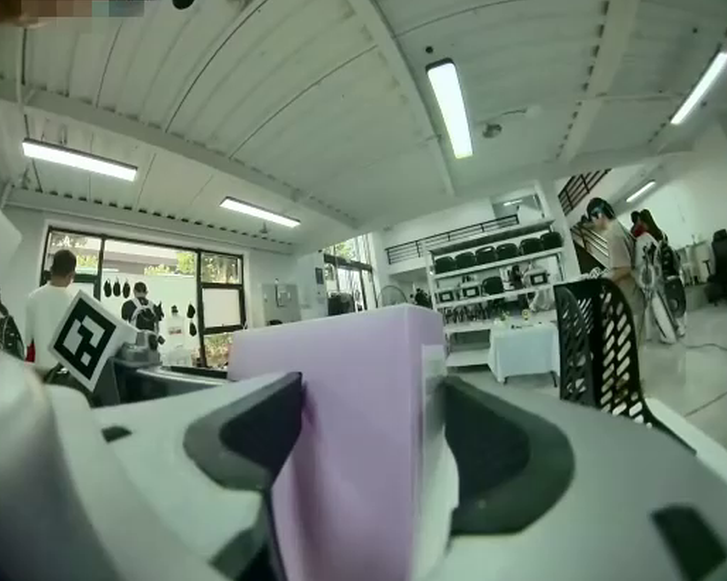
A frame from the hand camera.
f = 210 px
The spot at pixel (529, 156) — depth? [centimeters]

226.6

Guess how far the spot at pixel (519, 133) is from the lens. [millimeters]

1845

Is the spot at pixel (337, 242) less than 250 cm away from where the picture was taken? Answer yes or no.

no

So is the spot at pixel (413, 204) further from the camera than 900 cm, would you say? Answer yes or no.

no

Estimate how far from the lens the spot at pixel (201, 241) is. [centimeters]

326.9

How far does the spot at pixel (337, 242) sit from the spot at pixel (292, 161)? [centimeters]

226.0

